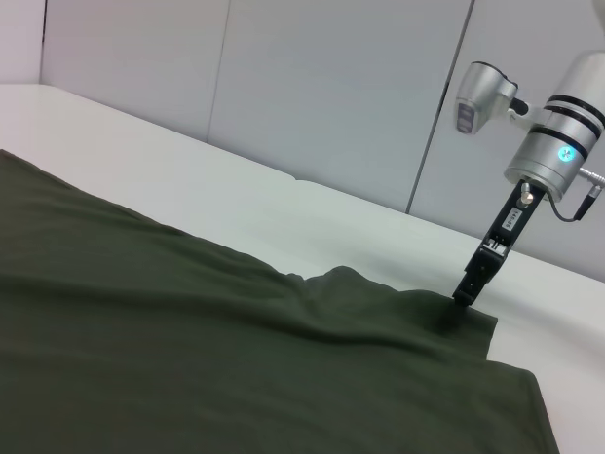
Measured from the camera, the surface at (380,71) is 86.7 centimetres away.
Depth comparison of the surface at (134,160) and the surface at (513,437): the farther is the surface at (134,160).
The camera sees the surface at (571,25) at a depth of 75.5 centimetres.
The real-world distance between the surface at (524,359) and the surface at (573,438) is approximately 10.9 centimetres.
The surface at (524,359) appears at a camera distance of 54.3 centimetres.
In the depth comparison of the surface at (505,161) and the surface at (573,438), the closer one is the surface at (573,438).
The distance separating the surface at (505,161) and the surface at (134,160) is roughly 51.6 centimetres.
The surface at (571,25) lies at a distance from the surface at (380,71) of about 25.0 centimetres.
